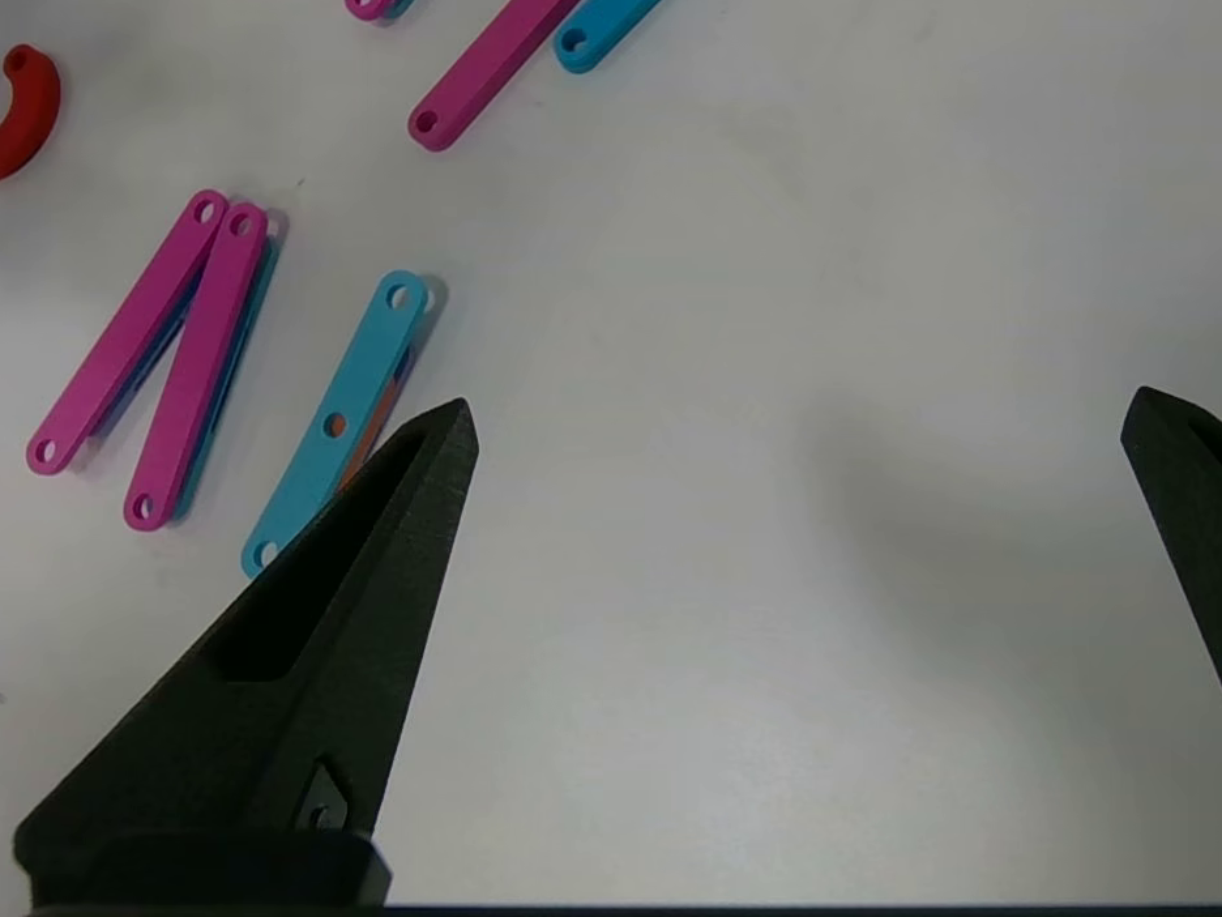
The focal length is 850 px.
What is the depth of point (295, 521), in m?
0.292
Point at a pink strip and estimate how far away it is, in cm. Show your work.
Position in the image: (145, 311)
Opposite edges: (38, 473), (222, 196)
Size in pixels = sqrt((222 - 38)**2 + (473 - 196)**2) = 333 px
Real size ~ 12.8 cm
Distance = focal length * real size / size in pixels = 850 * 12.8 / 333 = 32.7 cm
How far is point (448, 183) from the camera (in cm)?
31.7
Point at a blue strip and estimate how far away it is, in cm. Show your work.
Position in the image: (377, 350)
Opposite edges: (276, 548), (416, 276)
Size in pixels = sqrt((416 - 276)**2 + (548 - 276)**2) = 306 px
Real size ~ 10.6 cm
Distance = focal length * real size / size in pixels = 850 * 10.6 / 306 = 29.4 cm
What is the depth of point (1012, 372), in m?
0.251
